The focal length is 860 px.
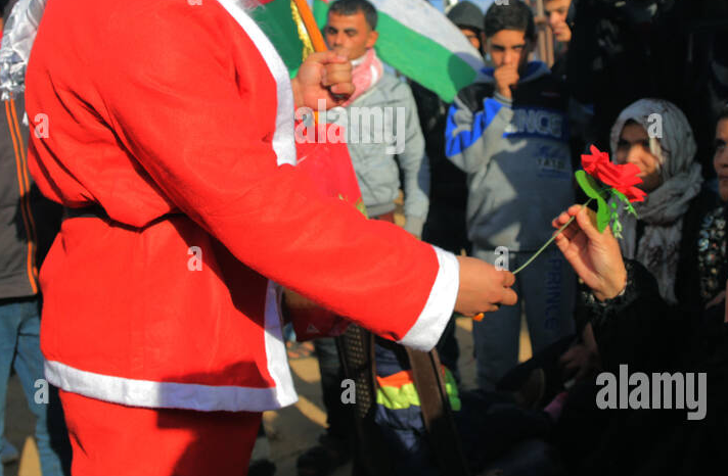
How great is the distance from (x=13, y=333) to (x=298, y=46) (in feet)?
5.61

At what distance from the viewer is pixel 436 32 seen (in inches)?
212

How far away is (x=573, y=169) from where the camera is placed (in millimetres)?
4602

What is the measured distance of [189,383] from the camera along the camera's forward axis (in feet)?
5.45

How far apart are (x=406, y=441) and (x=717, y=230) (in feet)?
4.94

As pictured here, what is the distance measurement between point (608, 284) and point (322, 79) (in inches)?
40.6

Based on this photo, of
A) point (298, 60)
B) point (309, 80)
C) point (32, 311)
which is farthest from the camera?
point (298, 60)

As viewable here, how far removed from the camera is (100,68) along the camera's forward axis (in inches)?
59.9

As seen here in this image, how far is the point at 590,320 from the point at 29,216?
1.92m

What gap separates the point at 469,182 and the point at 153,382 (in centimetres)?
324

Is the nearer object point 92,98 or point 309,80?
point 92,98

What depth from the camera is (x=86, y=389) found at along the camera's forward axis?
5.57ft

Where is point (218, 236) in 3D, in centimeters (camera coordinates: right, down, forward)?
(-26, 0, 154)

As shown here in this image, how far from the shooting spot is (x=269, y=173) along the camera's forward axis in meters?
1.53

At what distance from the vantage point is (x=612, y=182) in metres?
2.19

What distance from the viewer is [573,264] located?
2.56 m

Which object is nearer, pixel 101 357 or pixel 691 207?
pixel 101 357

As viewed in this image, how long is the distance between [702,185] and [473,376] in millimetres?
2525

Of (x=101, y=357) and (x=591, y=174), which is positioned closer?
(x=101, y=357)

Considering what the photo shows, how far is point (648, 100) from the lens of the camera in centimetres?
363

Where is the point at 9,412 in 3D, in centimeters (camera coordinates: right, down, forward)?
(-239, 117, 586)

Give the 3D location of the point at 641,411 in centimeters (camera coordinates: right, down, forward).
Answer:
(78, 49, 248)

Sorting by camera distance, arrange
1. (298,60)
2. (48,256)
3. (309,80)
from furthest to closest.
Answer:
(298,60) > (309,80) > (48,256)
